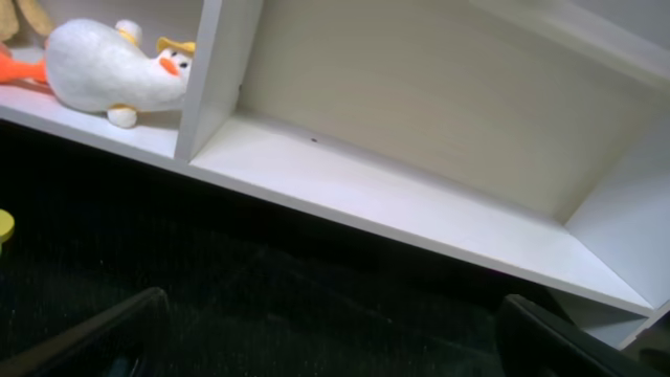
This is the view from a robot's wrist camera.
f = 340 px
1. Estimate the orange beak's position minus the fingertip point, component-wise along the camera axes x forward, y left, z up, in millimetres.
(207, 151, 147)
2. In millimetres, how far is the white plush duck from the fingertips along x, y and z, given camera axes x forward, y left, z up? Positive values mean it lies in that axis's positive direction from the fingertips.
(192, 195, 127)
